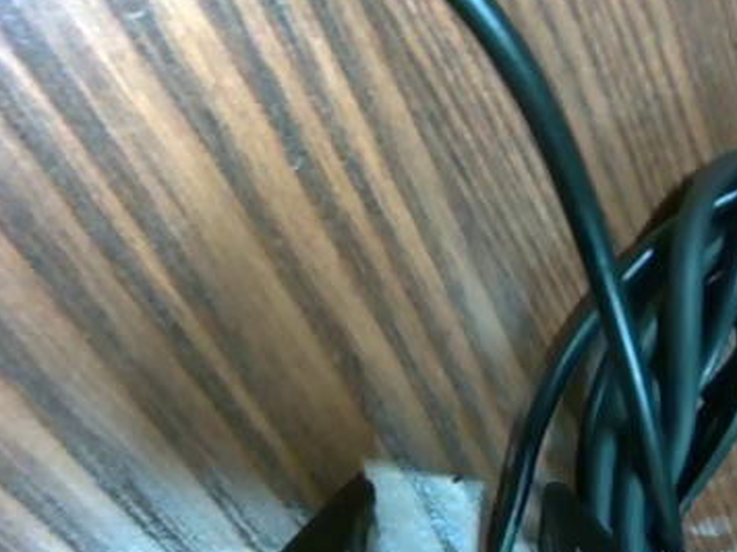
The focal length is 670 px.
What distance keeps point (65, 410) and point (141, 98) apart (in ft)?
0.124

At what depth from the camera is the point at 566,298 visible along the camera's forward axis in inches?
3.68

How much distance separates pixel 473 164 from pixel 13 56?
0.165 feet

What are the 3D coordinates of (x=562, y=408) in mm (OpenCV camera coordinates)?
(30, 20, 99)

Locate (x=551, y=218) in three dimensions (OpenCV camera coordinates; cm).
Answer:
(2.5, -0.8, 8.9)

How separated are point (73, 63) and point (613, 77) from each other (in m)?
0.063

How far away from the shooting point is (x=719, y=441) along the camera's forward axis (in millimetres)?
91

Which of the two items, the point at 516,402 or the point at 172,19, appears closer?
the point at 172,19

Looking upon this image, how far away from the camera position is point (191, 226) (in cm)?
8.0

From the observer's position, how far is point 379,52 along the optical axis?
78 millimetres

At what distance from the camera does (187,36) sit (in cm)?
7.4

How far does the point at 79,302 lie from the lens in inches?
3.18

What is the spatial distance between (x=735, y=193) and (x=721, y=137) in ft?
0.033

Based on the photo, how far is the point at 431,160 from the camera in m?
0.083

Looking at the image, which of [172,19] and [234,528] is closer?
[172,19]

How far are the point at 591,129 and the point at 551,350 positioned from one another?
3.2 centimetres

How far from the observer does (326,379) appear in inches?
3.53

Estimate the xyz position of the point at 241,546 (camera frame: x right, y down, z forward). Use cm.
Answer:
(-1.7, 3.7, 9.5)

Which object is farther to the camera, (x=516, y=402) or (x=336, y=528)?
(x=516, y=402)

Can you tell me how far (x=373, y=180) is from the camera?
0.083m

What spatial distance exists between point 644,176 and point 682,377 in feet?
0.093
